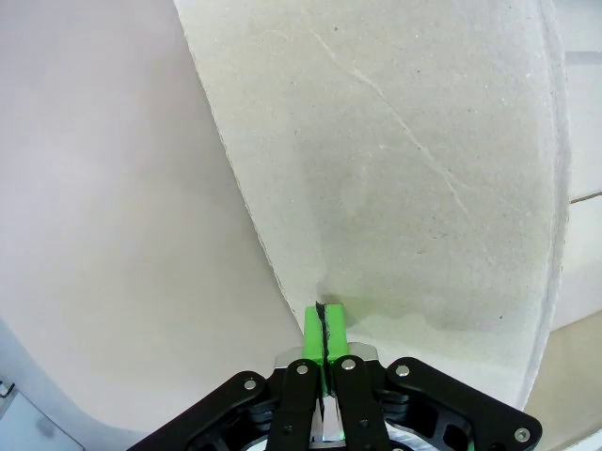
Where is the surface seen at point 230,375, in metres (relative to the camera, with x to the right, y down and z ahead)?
(-0.065, 0.118, 0.276)

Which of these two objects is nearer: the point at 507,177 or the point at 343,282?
the point at 507,177

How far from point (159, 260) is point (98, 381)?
220 mm

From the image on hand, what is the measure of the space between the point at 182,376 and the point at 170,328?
0.210ft

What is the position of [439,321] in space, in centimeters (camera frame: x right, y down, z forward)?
(5.7, 3.5, 13.4)

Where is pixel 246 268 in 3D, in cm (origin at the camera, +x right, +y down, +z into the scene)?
(-3.8, 1.8, 21.7)

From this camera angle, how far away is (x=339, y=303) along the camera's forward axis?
149mm

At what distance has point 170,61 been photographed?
15.5 cm

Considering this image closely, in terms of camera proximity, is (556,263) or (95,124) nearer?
(556,263)

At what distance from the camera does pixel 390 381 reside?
9.2cm

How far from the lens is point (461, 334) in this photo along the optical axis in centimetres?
13.2

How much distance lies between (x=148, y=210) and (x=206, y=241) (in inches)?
1.70

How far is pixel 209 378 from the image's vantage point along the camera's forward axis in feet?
0.923

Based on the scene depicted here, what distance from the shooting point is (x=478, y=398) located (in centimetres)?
7.9

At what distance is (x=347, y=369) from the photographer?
3.91 inches

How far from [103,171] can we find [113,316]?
5.15 inches

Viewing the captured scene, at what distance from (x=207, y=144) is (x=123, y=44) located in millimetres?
79

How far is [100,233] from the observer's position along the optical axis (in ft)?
0.696

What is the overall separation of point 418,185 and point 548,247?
5.1 centimetres

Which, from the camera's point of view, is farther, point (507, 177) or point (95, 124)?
point (95, 124)

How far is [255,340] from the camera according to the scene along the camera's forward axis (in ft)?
0.823

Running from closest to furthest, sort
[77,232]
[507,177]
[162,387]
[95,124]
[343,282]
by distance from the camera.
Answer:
[507,177]
[343,282]
[95,124]
[77,232]
[162,387]

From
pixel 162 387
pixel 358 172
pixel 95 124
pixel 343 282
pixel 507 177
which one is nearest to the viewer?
pixel 507 177
